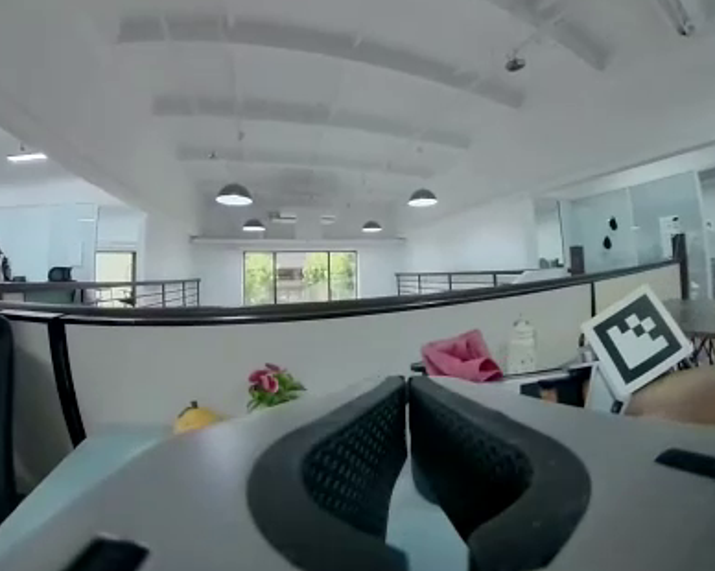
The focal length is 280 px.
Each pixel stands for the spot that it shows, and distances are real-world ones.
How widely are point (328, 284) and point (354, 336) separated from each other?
5.657m

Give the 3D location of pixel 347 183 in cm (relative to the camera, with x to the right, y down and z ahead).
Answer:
(-27.4, -235.7, 618.2)

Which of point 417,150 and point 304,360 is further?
point 417,150

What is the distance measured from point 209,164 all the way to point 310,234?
2652 mm

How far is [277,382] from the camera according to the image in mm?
567

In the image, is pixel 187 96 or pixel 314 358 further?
pixel 187 96

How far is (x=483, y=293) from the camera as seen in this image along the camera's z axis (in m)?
0.840

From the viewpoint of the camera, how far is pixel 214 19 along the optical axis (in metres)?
2.001

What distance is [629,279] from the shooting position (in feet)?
3.718

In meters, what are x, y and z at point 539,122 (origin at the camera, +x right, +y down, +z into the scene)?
(2.800, -2.503, 3.287)

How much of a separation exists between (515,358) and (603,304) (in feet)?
2.599

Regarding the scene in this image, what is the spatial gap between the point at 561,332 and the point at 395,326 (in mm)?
725

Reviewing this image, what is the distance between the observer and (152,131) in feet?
11.880

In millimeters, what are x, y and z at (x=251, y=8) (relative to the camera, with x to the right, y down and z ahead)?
(-1216, -2732, 1961)

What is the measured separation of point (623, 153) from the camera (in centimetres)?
220.6

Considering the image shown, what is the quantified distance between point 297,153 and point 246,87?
74.27 inches

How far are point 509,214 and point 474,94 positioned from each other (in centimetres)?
216.3

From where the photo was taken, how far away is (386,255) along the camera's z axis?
6323 mm

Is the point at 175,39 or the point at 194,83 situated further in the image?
the point at 194,83

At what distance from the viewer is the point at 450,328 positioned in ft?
2.534

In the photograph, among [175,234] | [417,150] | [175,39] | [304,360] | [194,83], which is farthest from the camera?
[175,234]

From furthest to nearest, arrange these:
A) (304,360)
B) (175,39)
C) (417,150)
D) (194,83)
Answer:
(417,150) > (194,83) > (175,39) > (304,360)

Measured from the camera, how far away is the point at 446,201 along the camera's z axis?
576.6cm
